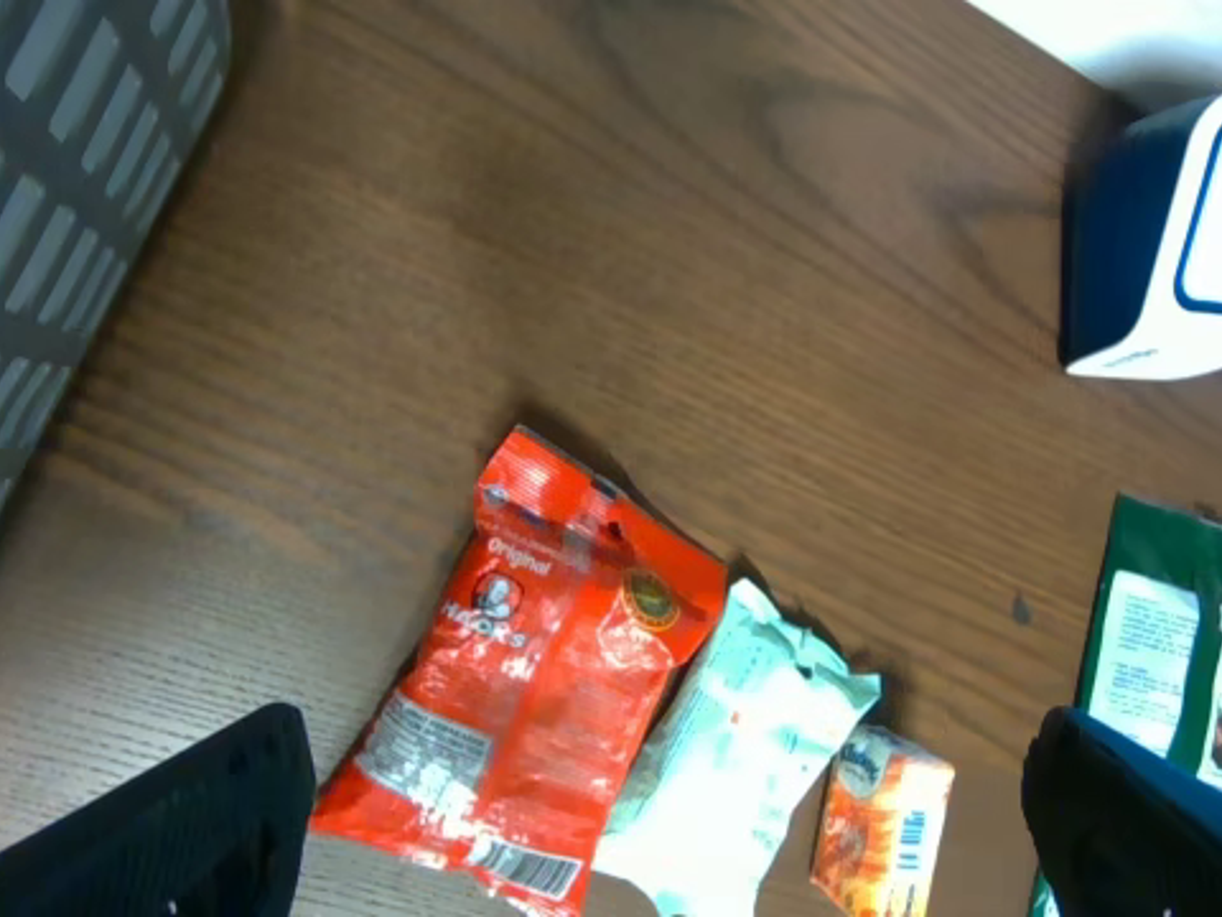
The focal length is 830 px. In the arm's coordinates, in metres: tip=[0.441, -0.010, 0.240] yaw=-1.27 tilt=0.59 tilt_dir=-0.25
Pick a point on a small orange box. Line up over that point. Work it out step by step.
Small orange box: at (892, 778)
Going straight down, the gripper lands at: (459, 573)
Offset right in the picture ≈ 0.171 m
Offset up in the picture ≈ -0.084 m
Picture right, in the arm's axes = (cos(yaw), sin(yaw)) = (cos(-1.27), sin(-1.27)) = (0.296, -0.955)
Picture up, in the arm's axes = (-sin(yaw), cos(yaw)) = (0.955, 0.296)
Move = offset right * picture right + offset up * picture up = 0.171 * (0.296, -0.955) + (-0.084) * (0.955, 0.296) = (-0.030, -0.188) m
Target = tip + move = (0.441, -0.010) + (-0.030, -0.188) = (0.411, -0.198) m
Distance to move = sqrt((-0.030)^2 + (-0.188)^2) = 0.190 m
Already lined up (within 0.02 m)? 0.190 >= 0.02, so no
